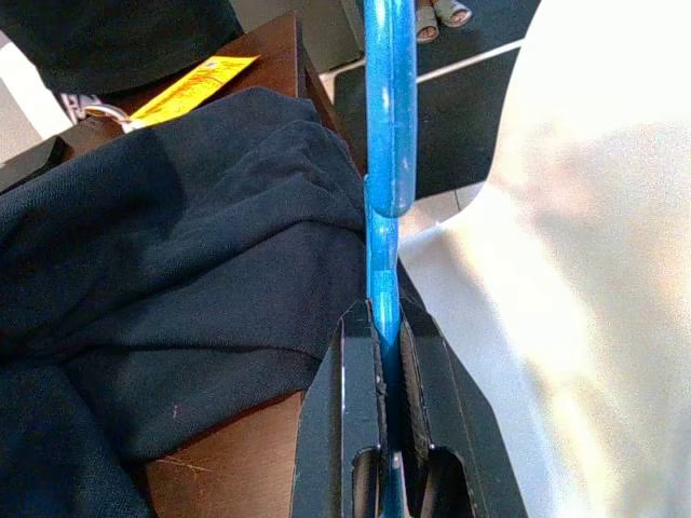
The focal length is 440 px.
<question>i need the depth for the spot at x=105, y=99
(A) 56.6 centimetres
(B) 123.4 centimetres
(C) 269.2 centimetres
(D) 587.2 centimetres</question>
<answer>A</answer>
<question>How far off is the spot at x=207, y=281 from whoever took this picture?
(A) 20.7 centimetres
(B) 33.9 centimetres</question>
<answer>A</answer>
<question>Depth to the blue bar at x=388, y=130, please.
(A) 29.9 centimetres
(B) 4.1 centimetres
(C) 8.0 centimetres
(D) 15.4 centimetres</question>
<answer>C</answer>
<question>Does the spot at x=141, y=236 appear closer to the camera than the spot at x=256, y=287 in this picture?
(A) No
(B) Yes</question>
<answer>A</answer>
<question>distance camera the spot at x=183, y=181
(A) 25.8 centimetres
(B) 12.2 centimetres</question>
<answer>A</answer>
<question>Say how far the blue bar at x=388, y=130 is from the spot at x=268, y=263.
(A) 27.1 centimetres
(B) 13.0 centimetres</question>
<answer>B</answer>
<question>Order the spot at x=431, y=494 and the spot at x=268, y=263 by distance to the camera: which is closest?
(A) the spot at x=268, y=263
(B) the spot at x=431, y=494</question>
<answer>B</answer>
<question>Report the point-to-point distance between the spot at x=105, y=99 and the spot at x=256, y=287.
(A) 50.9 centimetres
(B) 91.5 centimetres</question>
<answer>A</answer>
